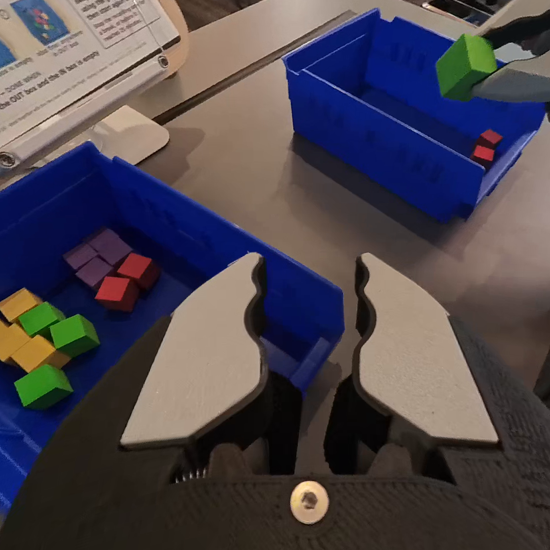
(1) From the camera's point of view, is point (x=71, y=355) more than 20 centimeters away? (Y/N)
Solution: Y.
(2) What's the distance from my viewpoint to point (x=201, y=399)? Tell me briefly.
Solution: I'd say 7.2 centimeters.
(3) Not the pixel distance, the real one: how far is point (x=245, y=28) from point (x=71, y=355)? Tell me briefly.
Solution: Somewhere around 66.1 centimeters.
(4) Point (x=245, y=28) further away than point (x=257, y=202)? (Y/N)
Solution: Y.
